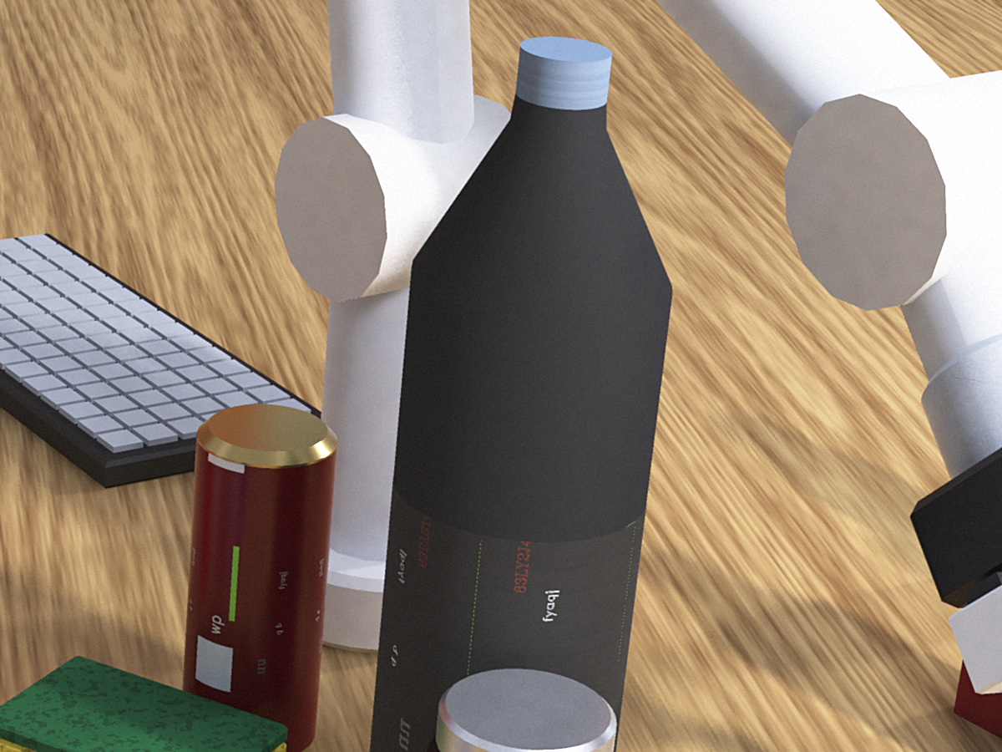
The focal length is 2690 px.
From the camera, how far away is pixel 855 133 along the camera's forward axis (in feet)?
3.022

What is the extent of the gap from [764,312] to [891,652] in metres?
0.427

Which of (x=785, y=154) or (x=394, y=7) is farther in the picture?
(x=785, y=154)

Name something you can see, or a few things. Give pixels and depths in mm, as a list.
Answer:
- bottle (524, 412): 871 mm

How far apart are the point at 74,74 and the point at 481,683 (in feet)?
3.645

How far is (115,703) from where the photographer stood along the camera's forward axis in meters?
1.016

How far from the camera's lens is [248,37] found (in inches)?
80.56

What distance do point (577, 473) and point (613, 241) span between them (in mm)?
77

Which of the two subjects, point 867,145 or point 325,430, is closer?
point 867,145

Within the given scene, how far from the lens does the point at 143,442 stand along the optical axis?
127.8cm

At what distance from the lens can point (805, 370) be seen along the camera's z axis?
4.908ft

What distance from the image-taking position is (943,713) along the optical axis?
1.134 m

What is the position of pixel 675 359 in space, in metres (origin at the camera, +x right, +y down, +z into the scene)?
(0.097, -0.009, 1.493)

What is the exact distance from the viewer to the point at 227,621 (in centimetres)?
101.2

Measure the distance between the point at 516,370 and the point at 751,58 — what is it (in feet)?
0.544

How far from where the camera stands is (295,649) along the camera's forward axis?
1022 millimetres

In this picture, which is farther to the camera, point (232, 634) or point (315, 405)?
point (315, 405)

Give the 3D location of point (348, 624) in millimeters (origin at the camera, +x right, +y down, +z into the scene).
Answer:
(-64, 104, 1128)
